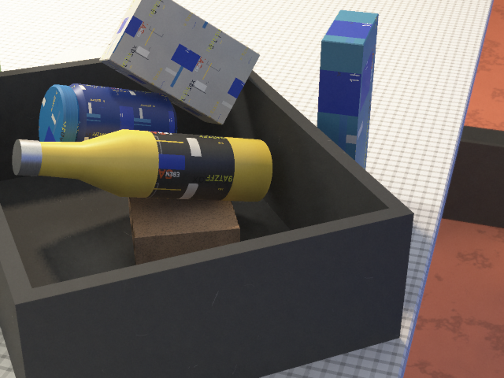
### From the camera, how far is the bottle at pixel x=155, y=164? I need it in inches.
31.0

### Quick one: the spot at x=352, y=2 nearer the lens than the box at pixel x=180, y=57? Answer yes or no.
no

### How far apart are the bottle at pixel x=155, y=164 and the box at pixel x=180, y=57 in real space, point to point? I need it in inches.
4.8

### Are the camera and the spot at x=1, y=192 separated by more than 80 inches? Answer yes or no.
no

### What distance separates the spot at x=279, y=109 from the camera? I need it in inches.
33.5

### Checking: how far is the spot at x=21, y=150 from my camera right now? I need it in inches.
29.4

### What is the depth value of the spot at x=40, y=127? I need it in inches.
33.4

